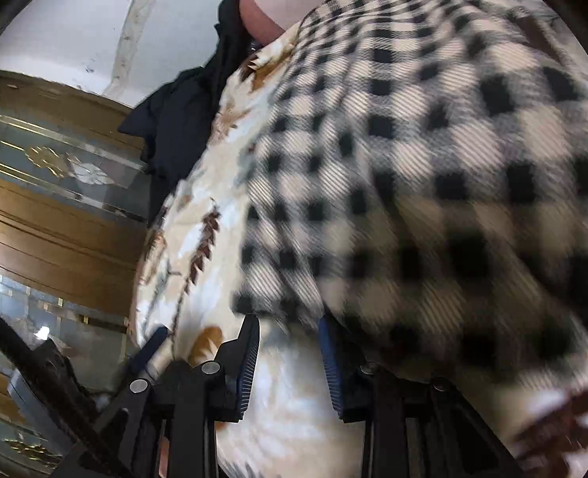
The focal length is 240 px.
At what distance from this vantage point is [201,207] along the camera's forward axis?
1.149 feet

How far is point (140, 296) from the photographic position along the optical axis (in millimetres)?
526

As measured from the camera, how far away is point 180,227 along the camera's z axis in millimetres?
354

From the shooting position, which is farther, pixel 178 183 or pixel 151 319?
pixel 178 183

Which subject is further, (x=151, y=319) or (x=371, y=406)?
(x=151, y=319)

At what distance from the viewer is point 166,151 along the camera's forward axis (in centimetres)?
50.3

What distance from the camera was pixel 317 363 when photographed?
0.392 ft

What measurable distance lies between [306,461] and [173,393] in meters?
0.092

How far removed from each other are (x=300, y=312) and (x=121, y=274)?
1.145 meters

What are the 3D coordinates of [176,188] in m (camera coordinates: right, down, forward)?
(-0.328, -0.147, 0.617)

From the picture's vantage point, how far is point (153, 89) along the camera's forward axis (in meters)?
0.935

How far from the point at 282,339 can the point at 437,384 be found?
10.2 cm

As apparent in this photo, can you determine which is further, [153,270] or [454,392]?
[153,270]

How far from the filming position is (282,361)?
13.7cm

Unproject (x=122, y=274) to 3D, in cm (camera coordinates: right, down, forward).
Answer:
(-81.0, 15.5, 93.0)

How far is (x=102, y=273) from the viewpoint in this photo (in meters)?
0.870

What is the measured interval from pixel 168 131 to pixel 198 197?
10.61 inches

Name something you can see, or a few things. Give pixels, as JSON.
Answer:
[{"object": "cabinet", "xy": [54, 208]}]
